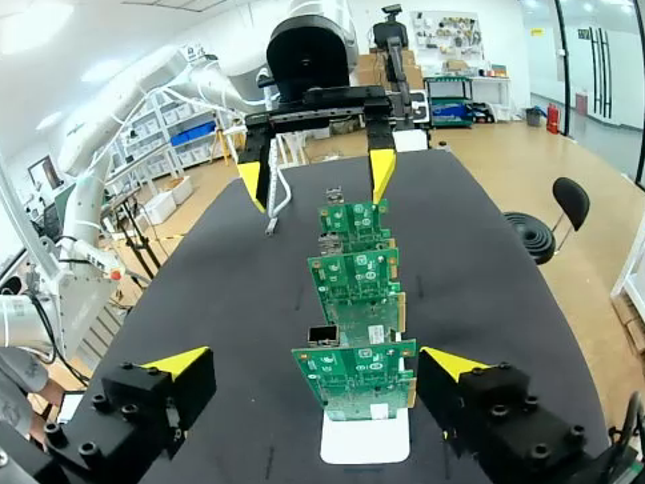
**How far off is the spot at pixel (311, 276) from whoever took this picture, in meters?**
0.413 m

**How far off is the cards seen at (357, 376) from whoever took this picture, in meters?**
0.152 m

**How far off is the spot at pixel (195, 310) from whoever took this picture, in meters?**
0.403 m

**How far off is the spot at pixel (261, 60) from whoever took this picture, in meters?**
0.321 m

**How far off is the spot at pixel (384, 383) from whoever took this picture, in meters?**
0.156 m

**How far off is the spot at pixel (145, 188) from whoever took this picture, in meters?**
4.224 m

